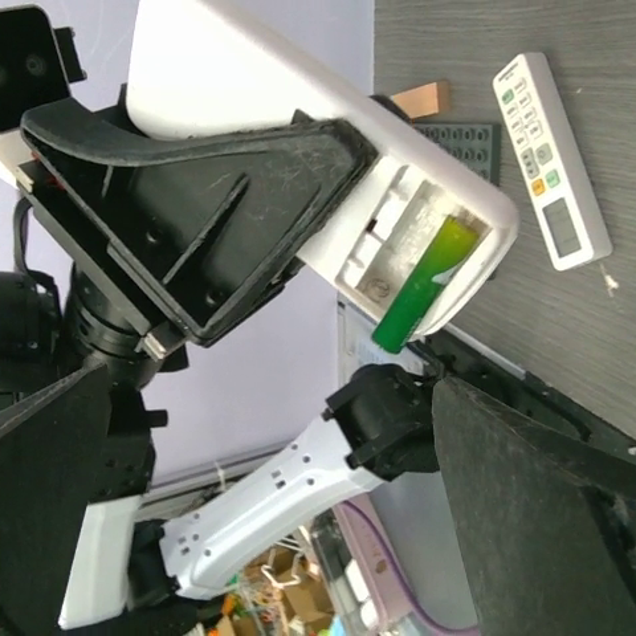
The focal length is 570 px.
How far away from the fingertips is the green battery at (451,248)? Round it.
approx 6 cm

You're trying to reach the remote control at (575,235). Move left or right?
I'd say right.

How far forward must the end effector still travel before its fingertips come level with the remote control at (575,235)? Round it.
20 cm along the approach axis.

